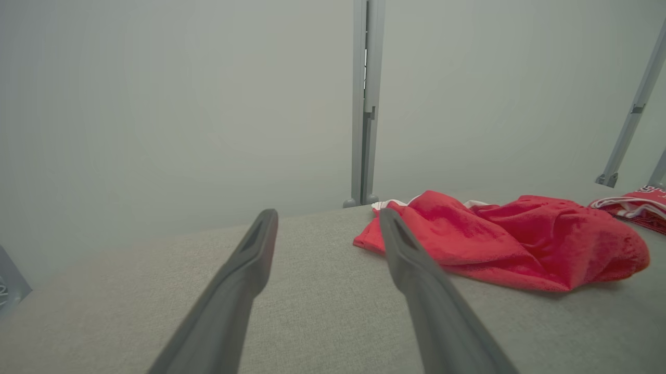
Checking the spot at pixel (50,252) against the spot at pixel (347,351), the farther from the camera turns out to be the spot at pixel (50,252).
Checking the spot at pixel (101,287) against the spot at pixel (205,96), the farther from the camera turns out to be the spot at pixel (205,96).
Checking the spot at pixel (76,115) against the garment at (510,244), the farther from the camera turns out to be the spot at pixel (76,115).
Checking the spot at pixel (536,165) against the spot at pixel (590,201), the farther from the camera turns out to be the spot at pixel (536,165).
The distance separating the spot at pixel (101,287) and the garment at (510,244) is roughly 46.7 cm.
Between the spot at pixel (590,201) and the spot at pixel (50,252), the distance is 121.7 cm.
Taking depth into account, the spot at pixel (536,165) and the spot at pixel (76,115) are 134.5 cm apart.
